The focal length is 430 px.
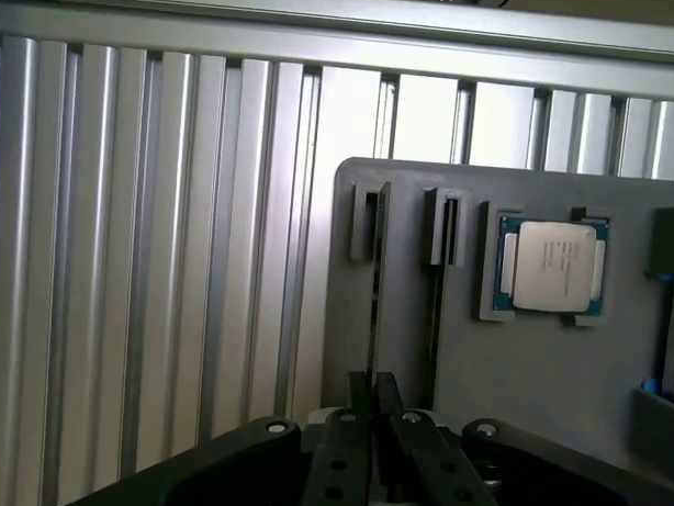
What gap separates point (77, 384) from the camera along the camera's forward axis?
0.22 m

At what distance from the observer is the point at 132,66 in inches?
8.53

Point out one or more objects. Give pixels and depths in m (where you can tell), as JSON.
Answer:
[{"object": "CPU", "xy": [552, 267], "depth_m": 0.203}, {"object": "ram", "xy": [372, 311]}]

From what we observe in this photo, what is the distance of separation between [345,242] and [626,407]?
0.550 feet

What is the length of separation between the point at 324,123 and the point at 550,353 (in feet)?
0.54

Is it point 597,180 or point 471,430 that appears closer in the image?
point 471,430

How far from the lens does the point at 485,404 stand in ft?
0.71

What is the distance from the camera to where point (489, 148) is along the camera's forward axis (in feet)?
0.73

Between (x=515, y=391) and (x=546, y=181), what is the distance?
107 millimetres

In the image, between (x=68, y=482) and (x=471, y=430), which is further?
(x=68, y=482)

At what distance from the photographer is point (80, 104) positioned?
0.22m

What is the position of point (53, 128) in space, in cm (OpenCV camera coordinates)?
(-14.3, -6.3, 21.6)

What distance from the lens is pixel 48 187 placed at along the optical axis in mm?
216

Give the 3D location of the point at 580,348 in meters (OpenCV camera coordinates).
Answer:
(0.124, 0.049, 0.218)

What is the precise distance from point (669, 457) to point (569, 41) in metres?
0.21

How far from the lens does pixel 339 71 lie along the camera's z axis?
8.67 inches

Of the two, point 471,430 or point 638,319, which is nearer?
point 471,430

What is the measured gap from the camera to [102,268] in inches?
8.58
